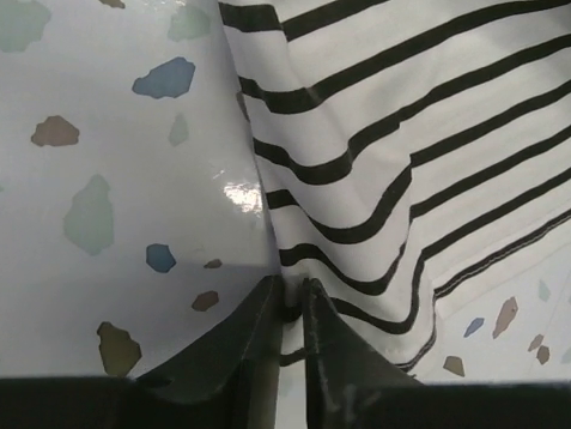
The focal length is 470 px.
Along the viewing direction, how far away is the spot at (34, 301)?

About 126 mm.

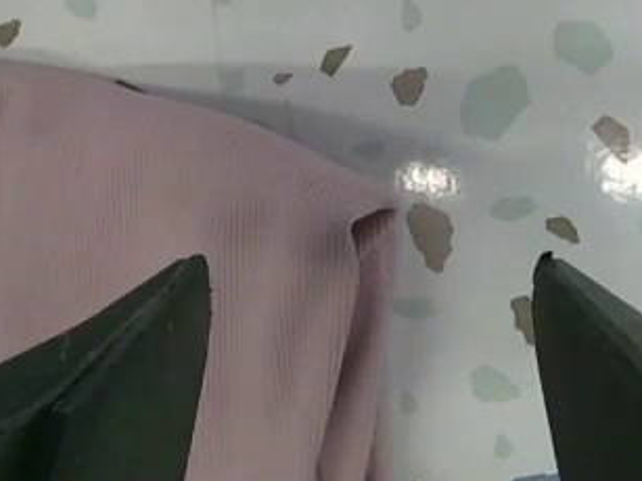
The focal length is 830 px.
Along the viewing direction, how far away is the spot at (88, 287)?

About 225 mm.

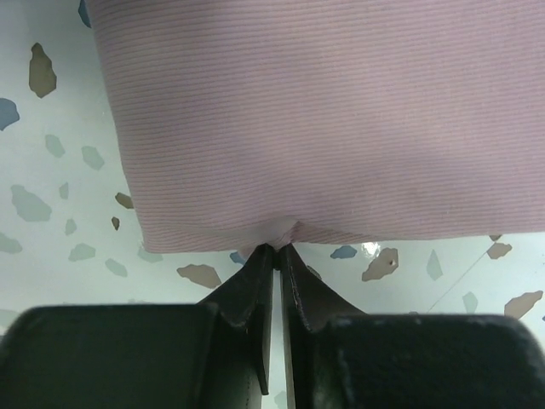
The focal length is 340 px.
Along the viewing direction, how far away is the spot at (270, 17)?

About 108 mm.

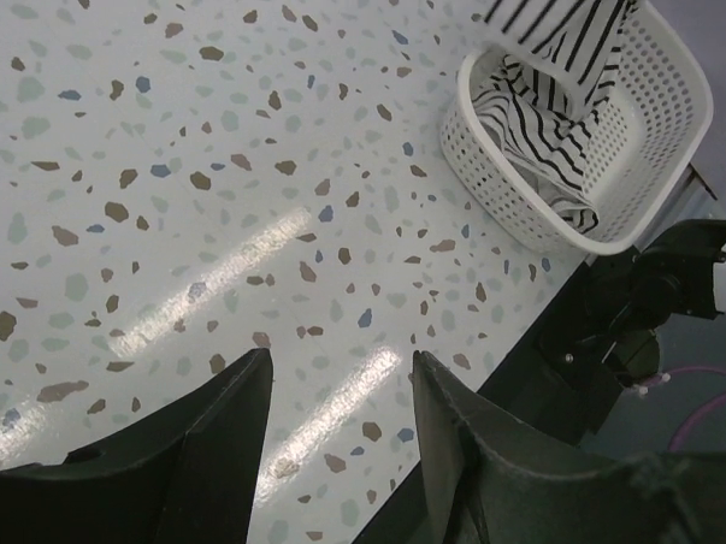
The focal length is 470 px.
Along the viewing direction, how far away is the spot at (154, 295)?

About 366 mm.

